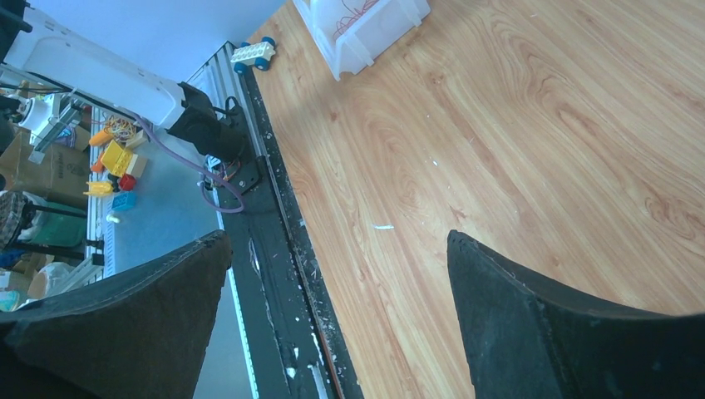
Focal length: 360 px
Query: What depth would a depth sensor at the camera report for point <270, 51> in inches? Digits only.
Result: 27.2
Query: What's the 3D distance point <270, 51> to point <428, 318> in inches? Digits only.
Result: 22.3
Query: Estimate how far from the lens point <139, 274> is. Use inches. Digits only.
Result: 3.8
